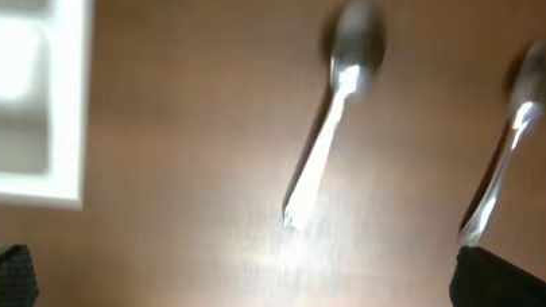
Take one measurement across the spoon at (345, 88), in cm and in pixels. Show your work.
True size ≈ 18.7 cm
Edge pixels: (309, 218), (371, 0)
Size in pixels = √((371 - 309)² + (218 - 0)²) = 227 px
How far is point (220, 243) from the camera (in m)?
0.378
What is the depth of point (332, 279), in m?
0.411
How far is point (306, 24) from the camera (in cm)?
31.1
